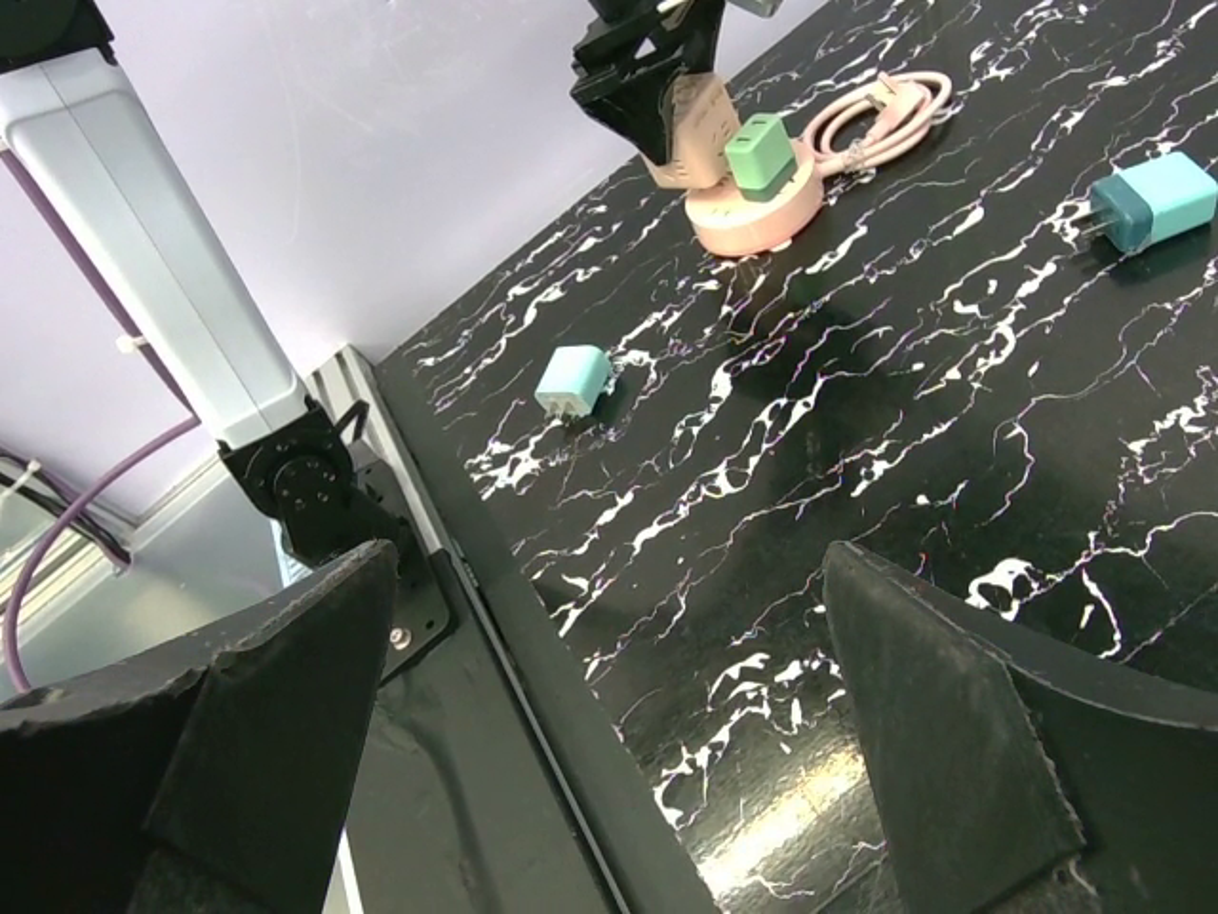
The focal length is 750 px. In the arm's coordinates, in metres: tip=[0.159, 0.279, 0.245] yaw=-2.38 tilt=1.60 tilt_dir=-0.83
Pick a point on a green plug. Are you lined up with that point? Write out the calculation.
Green plug: at (758, 153)
Going straight down, the gripper lands at: (866, 849)
Offset right in the image ≈ 0.041 m, ignoring height (the point only appears left of the landing spot because of the viewpoint)
Offset up in the image ≈ 0.404 m
Image right, in the arm's axes = (cos(yaw), sin(yaw)) = (cos(-2.38), sin(-2.38)) = (-0.724, -0.690)
Image up, in the arm's axes = (-sin(yaw), cos(yaw)) = (0.690, -0.724)
Move = offset right × image right + offset up × image up = 0.041 × (-0.724, -0.690) + 0.404 × (0.690, -0.724) = (0.249, -0.321) m
Goal = tip + move = (0.159, 0.279) + (0.249, -0.321) = (0.408, -0.042) m
Distance to move = √(0.249² + (-0.321)²) = 0.406 m
Lined up (within 0.02 m)? 0.406 ≥ 0.02, so no
